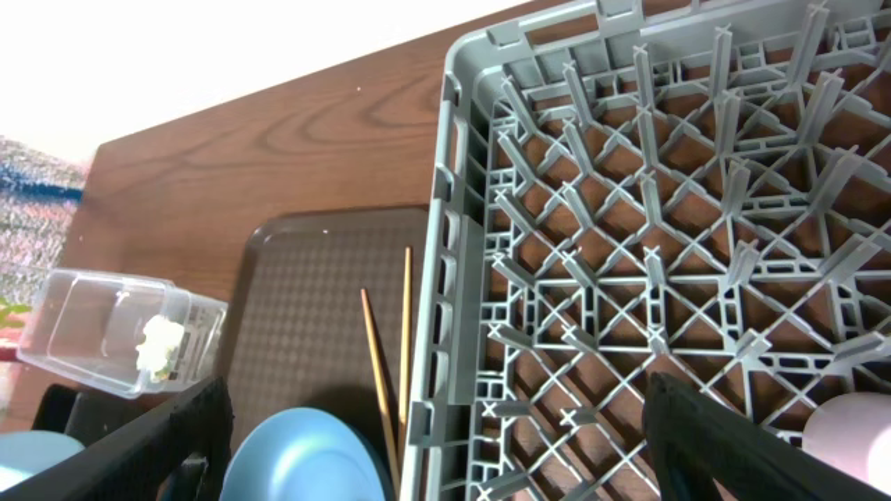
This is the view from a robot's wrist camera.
If something struck the grey rack at column 660, row 224 on its right as seen in the photo, would the grey rack at column 660, row 224 move toward the edge or the middle of the frame?
(A) the middle (B) the edge
A

Going by the picture, should the plate at column 301, row 459 be shifted right or left to make it more off-centre?
(A) right (B) left
B

Which image half, right or left, should the arm drop a lid in so it is on the other side from the part of the plate at column 301, row 459?
(A) left (B) right
B

